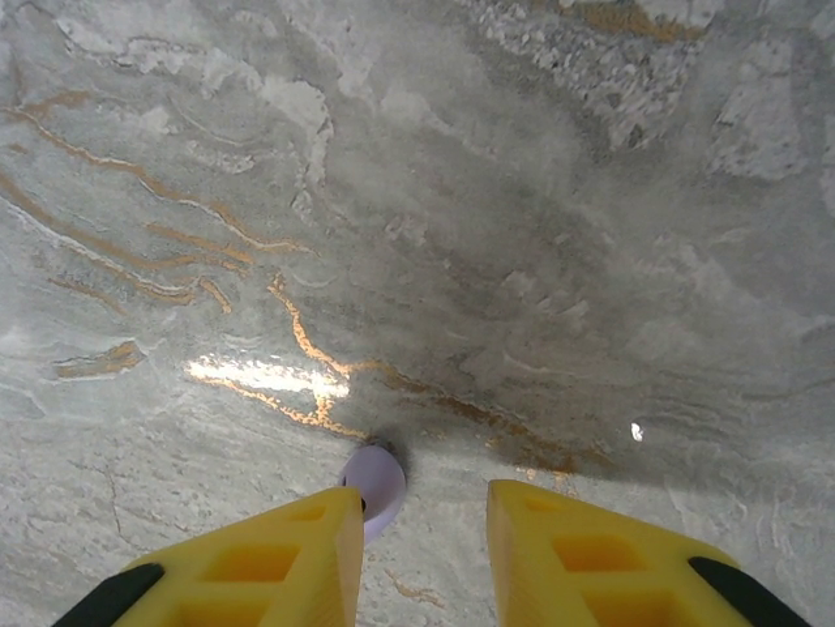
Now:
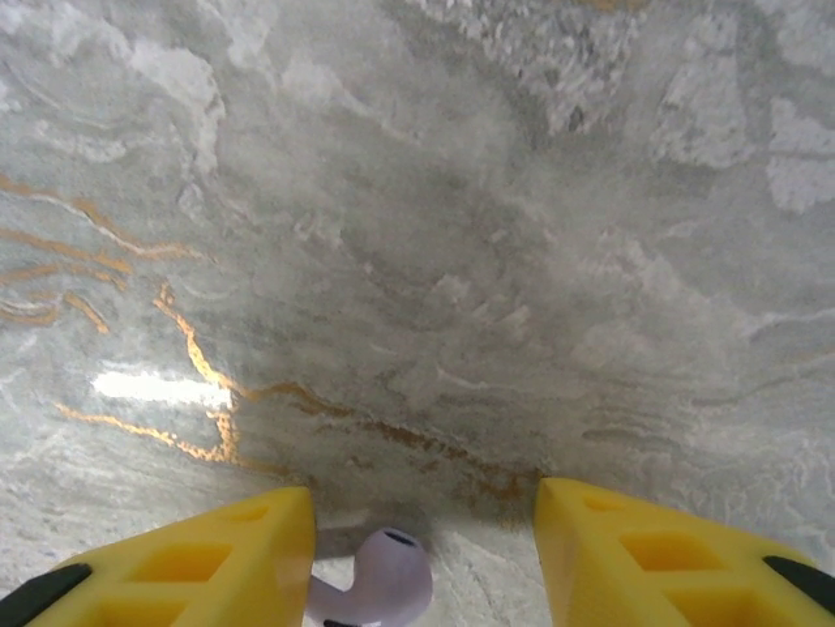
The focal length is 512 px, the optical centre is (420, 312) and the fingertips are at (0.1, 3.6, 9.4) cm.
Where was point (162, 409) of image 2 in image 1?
[270, 378]
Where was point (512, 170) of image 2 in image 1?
[575, 181]
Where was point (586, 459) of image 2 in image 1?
[637, 443]
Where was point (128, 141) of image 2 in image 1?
[256, 156]
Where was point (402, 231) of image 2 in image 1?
[477, 233]
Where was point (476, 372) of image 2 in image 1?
[538, 359]
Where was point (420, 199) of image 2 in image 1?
[494, 205]
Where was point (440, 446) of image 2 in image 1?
[503, 422]
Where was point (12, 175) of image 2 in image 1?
[167, 183]
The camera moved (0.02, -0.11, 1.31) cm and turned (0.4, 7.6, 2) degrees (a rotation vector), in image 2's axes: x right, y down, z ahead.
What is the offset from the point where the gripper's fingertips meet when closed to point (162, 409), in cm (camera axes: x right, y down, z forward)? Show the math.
Same point in image 1: (270, 378)
Lens distortion: small
Corrected for the turn = (270, 378) rotated by (-0.4, -7.6, -2) degrees = (195, 392)
Shift in x = 195 - 162 = 33 px
Pixels from centre = 195 - 420 = -225 px
Depth = (focal length × move right - pixels from centre × move ahead) / shift = (512 × 0.02 - (-225) × 1.31) / 33 = (10.24 - (-294.75)) / 33 = 304.99 / 33 = 9.2 cm
Right of the camera = (x - centre x) × depth / focal length = (162 - 420) × 9.2 / 512 = -4.6 cm
Down from the camera = (y - centre y) × depth / focal length = (409 - 312) × 9.2 / 512 = 1.7 cm
From the fingertips = (right, down, depth) - fingertips = (-4.6, 1.7, 9.2) - (0.1, 3.6, 9.4) = (-4.7, -1.9, -0.2) cm
Between the fingers? maybe
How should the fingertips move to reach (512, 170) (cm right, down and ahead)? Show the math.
Same point in image 1: (575, 181)
Lens distortion: small
Corrected for the turn = (575, 181) rotated by (-0.4, -7.6, -2) degrees = (499, 185)
Shift in y = 185 - 170 = 15 px
Pixels from centre = 185 - 312 = -127 px
Depth = (focal length × move down - pixels from centre × move ahead) / shift = (512 × (-0.11) - (-127) × 1.31) / 15 = (-56.32 - (-166.37)) / 15 = 110.05 / 15 = 7.3 cm
Right of the camera = (x - centre x) × depth / focal length = (512 - 420) × 7.3 / 512 = 1.3 cm
Down from the camera = (y - centre y) × depth / focal length = (170 - 312) × 7.3 / 512 = -2.0 cm
From the fingertips = (right, down, depth) - fingertips = (1.3, -2.0, 7.3) - (0.1, 3.6, 9.4) = (1.2, -5.6, -2.1) cm
Between the fingers? no
